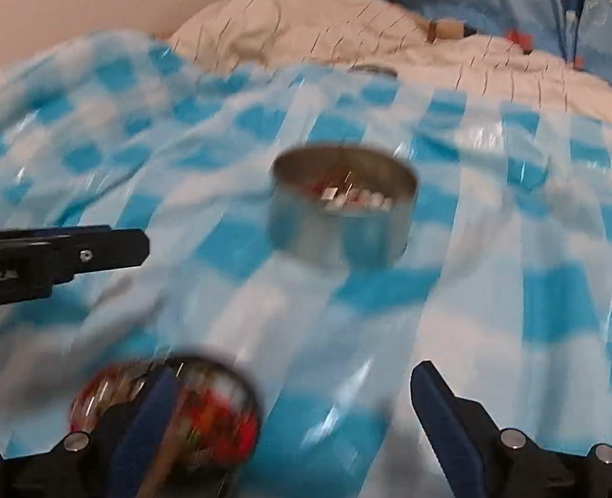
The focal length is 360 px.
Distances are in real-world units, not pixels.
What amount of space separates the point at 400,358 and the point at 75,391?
0.175 m

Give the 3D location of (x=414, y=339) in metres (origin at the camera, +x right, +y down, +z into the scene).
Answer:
(0.052, 0.042, 0.159)

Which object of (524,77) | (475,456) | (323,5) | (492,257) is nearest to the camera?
(475,456)

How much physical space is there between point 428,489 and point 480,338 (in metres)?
0.077

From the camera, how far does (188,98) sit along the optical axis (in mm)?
557

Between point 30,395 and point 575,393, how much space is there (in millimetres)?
281

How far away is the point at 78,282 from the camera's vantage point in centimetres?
24.9

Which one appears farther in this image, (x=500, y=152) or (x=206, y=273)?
(x=500, y=152)

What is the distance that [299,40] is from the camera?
76.4 cm

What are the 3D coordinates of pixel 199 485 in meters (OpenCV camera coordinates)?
(-0.042, 0.094, 0.115)

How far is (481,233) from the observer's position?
0.747 ft

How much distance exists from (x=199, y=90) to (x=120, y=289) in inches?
18.05

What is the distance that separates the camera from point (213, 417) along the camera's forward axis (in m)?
0.133

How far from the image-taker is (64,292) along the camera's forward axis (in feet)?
0.775

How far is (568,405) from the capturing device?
11.2 centimetres

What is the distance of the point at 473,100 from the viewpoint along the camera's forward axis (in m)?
0.504

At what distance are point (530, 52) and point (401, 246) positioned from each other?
87.0cm

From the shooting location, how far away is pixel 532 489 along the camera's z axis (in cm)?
5.0

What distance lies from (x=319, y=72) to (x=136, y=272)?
413mm

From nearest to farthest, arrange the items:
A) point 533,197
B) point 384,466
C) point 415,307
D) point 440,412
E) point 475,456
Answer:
point 475,456 < point 440,412 < point 384,466 < point 415,307 < point 533,197

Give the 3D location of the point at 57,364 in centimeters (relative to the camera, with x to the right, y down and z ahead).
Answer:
(-15.1, 6.7, 16.9)

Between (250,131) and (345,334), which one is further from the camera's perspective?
(250,131)

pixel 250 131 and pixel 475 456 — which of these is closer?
pixel 475 456
